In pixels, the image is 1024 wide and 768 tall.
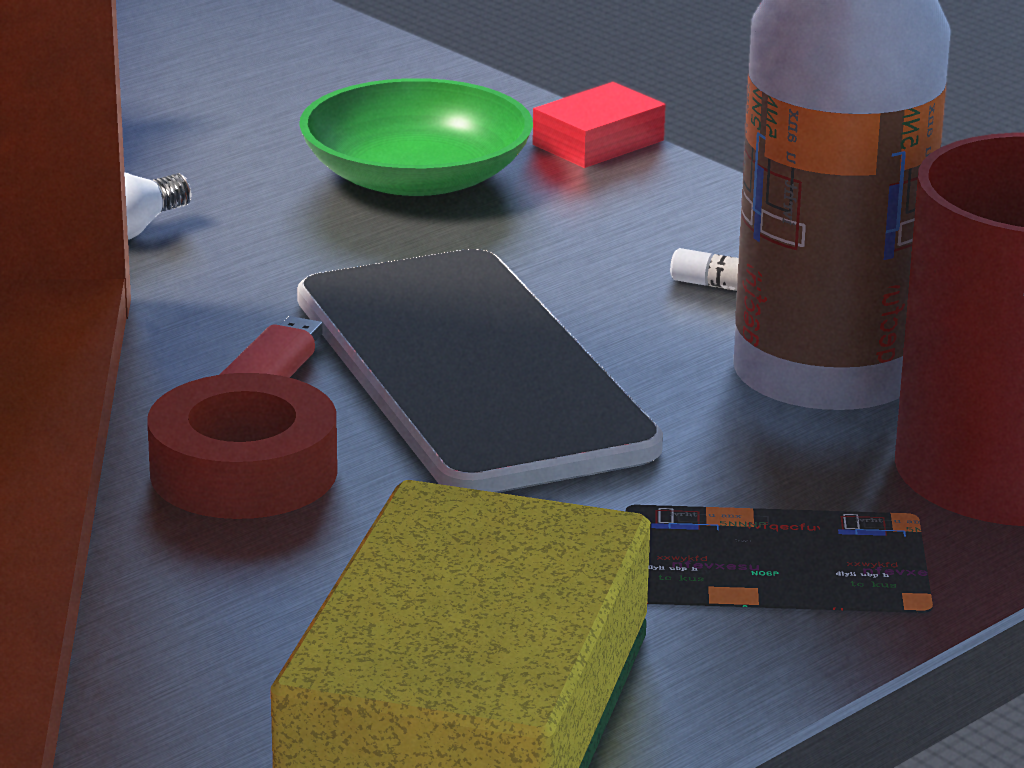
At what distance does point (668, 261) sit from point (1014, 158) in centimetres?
16.9

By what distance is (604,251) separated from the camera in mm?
1040

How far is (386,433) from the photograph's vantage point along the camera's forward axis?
0.921 meters

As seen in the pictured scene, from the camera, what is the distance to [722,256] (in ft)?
3.320

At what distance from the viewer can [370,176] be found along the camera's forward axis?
1058mm

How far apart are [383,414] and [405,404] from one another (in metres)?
0.014

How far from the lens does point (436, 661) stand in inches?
29.03

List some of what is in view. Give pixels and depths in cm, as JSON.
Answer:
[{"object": "phone", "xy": [478, 372], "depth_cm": 94.0}]

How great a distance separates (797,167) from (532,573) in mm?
192

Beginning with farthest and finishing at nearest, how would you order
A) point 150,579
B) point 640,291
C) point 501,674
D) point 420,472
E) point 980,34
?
1. point 980,34
2. point 640,291
3. point 420,472
4. point 150,579
5. point 501,674

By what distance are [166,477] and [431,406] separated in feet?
0.294

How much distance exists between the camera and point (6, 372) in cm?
92.2

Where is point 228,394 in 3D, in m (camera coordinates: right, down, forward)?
(-0.086, 0.003, 0.903)

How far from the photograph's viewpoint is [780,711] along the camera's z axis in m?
0.788

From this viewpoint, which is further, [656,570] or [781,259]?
[781,259]

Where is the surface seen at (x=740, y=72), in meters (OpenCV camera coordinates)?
(0.286, -0.390, 3.749)

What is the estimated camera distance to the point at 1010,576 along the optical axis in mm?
851

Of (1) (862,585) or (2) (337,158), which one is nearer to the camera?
(1) (862,585)
